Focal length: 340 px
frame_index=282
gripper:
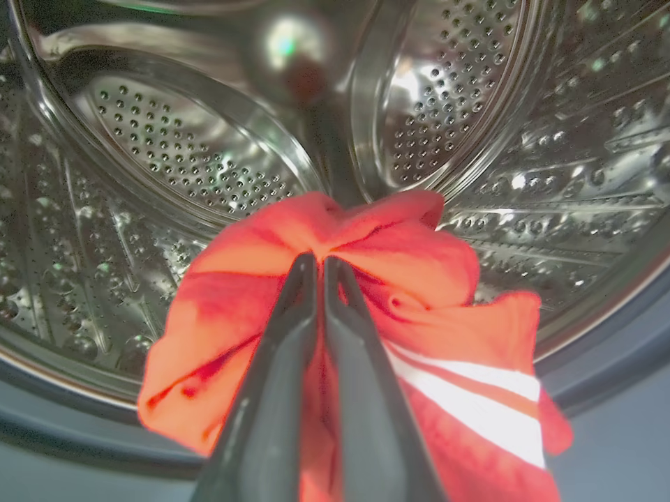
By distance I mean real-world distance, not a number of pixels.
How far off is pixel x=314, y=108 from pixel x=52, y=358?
13.2 inches
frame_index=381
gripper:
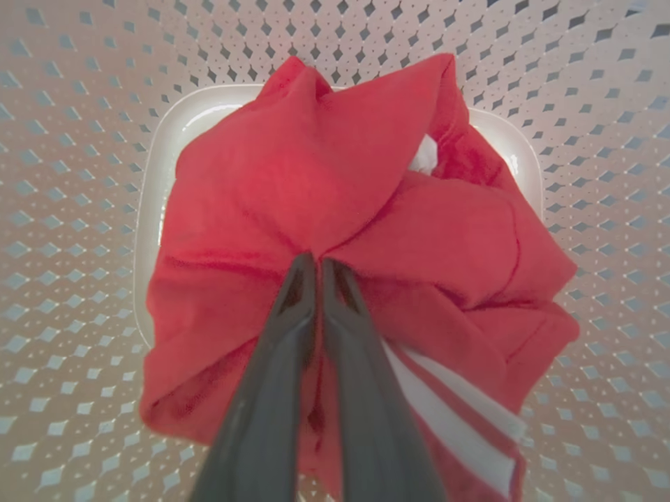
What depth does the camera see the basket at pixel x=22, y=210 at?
5.3 inches
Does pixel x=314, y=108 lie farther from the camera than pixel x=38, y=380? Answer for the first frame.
yes
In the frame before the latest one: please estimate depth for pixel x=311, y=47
13.9 inches
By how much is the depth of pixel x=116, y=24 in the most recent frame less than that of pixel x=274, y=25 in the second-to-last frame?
7.2 inches
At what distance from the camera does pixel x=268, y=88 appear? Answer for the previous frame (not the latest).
14.5 inches
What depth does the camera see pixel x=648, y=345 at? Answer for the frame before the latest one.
6.1 inches
